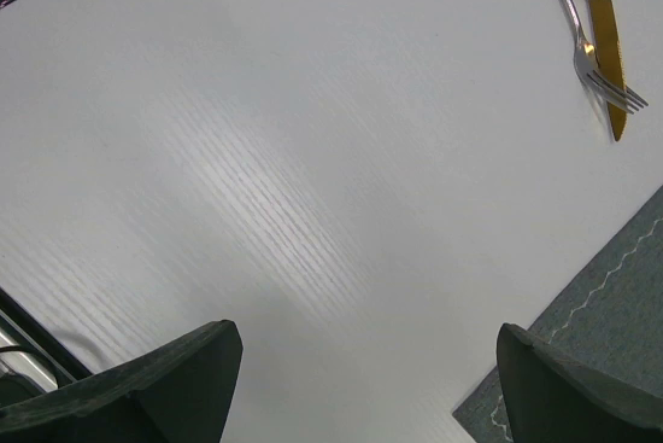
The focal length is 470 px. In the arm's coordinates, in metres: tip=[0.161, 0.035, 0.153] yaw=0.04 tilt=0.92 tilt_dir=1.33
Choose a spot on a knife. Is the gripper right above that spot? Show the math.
Knife: pixel (602, 12)
Where the gripper would land: (294, 300)
Gap right in the picture: about 0.232 m
Gap up in the picture: about 0.215 m
Picture right, in the arm's axes = (cos(yaw), sin(yaw)) = (cos(0.04), sin(0.04)) = (0.999, 0.040)
Picture up, in the arm's axes = (-sin(yaw), cos(yaw)) = (-0.040, 0.999)
Move = gap right * picture right + gap up * picture up = 0.232 * (0.999, 0.040) + 0.215 * (-0.040, 0.999) = (0.223, 0.224) m
New position = tip + move = (0.161, 0.035) + (0.223, 0.224) = (0.384, 0.259) m
Distance to move = sqrt(0.223^2 + 0.224^2) = 0.316 m
Lined up (within 0.02 m)? 0.316 >= 0.02, so no
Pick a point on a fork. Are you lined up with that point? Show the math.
Fork: pixel (626, 98)
Where the gripper would land: (294, 300)
Gap right in the picture: about 0.251 m
Gap up in the picture: about 0.151 m
Picture right, in the arm's axes = (cos(yaw), sin(yaw)) = (cos(0.04), sin(0.04)) = (0.999, 0.040)
Picture up, in the arm's axes = (-sin(yaw), cos(yaw)) = (-0.040, 0.999)
Move = gap right * picture right + gap up * picture up = 0.251 * (0.999, 0.040) + 0.151 * (-0.040, 0.999) = (0.245, 0.161) m
New position = tip + move = (0.161, 0.035) + (0.245, 0.161) = (0.406, 0.196) m
Distance to move = sqrt(0.245^2 + 0.161^2) = 0.293 m
Lined up (within 0.02 m)? 0.293 >= 0.02, so no
